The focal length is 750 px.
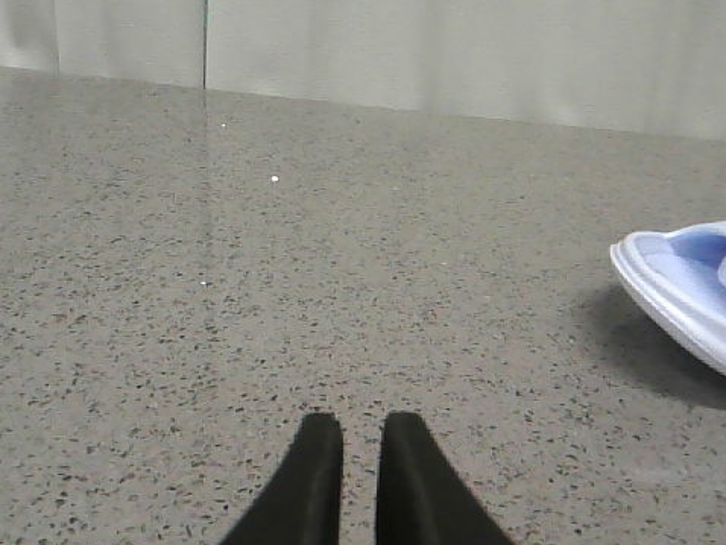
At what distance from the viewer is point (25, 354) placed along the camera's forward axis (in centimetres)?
27.0

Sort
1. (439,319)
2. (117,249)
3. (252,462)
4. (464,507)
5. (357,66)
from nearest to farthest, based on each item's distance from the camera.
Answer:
1. (464,507)
2. (252,462)
3. (439,319)
4. (117,249)
5. (357,66)

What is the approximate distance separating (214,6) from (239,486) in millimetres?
465

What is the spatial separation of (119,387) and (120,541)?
0.220ft

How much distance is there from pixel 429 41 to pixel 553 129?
12.3cm

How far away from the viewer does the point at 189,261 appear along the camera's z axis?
1.131 feet

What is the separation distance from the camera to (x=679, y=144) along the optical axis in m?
0.595

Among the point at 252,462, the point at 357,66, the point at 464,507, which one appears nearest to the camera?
the point at 464,507

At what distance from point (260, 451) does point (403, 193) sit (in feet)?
0.794

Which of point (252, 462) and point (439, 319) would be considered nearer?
point (252, 462)

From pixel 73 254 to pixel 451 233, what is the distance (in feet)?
0.620

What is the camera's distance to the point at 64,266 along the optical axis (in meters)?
0.330

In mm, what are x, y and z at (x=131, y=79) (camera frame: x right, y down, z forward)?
(-192, -160, 622)

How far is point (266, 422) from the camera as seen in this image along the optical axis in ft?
0.813

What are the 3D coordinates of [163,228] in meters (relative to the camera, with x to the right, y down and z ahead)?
(-0.100, -0.022, 0.374)

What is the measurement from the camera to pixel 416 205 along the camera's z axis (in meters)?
0.432

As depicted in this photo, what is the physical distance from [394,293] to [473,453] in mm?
105

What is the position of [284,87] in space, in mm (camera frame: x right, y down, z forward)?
(-65, -153, 617)

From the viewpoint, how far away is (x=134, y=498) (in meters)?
0.215

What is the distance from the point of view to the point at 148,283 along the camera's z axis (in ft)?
1.064

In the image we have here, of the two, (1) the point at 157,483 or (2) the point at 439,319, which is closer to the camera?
(1) the point at 157,483

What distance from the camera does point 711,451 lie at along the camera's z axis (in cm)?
25.4

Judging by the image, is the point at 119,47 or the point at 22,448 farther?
the point at 119,47
